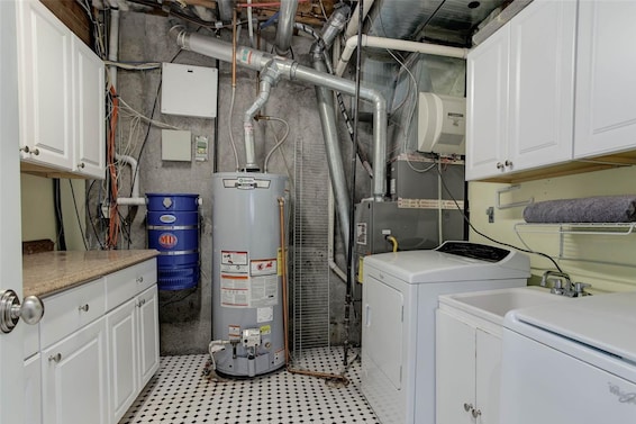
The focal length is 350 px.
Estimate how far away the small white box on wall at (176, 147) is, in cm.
285.9
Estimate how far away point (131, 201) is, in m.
2.770
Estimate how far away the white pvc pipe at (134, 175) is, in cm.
281.2
